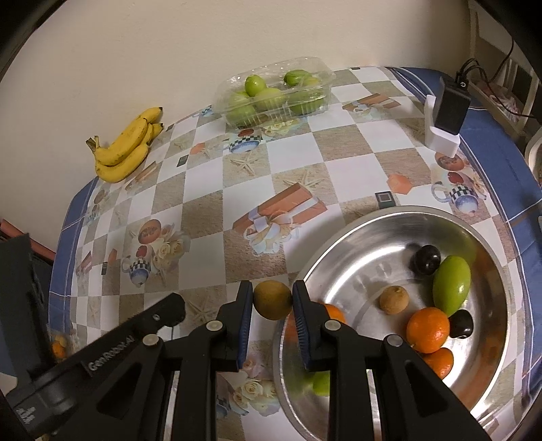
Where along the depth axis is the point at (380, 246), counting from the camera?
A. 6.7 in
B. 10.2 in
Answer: A
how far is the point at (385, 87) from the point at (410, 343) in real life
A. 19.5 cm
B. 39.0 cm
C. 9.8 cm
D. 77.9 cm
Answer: B
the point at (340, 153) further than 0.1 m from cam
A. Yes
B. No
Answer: A
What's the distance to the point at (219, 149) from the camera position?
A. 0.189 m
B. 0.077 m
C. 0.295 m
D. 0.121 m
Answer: C
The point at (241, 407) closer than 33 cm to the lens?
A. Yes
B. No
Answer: A
